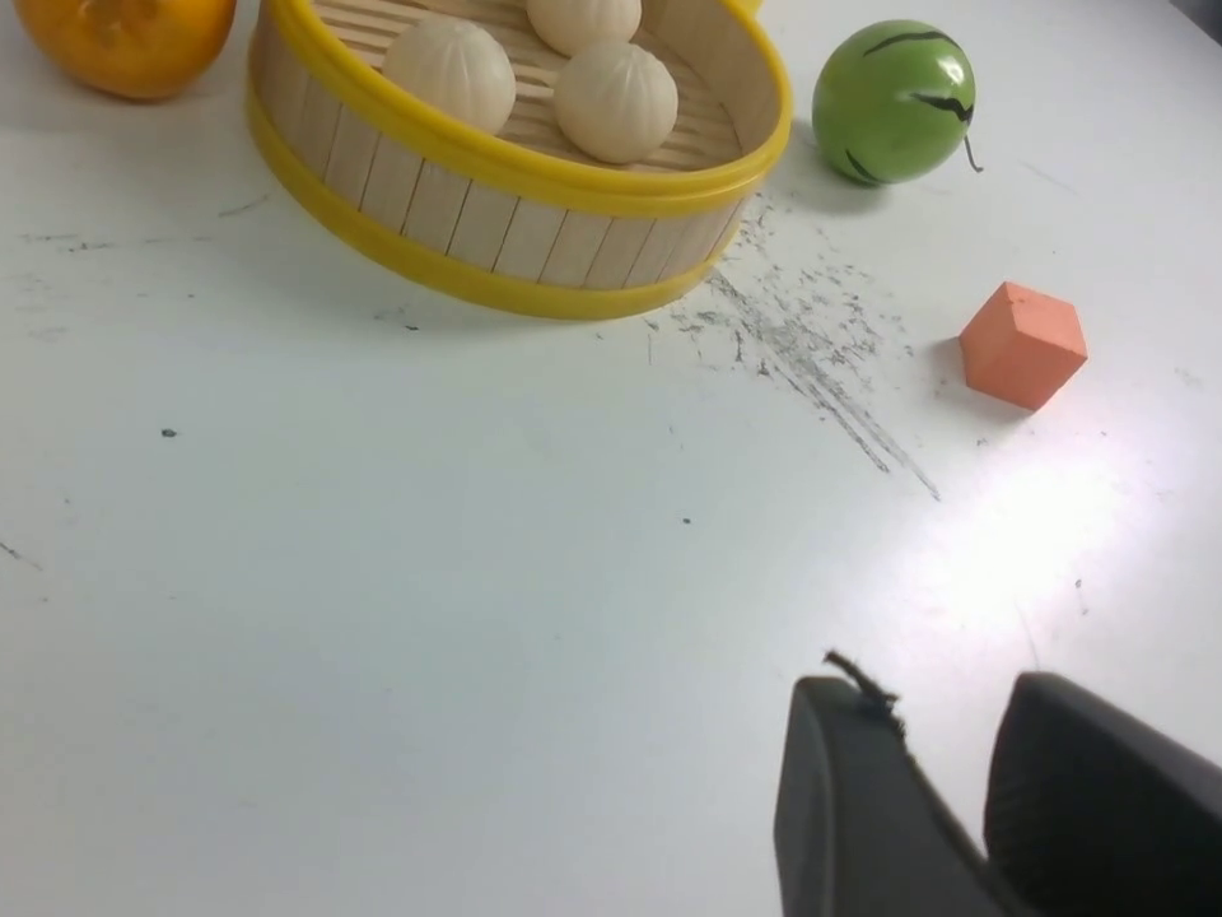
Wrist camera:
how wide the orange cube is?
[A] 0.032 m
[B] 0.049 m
[B]
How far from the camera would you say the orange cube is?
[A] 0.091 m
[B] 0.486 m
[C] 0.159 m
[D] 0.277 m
[B]
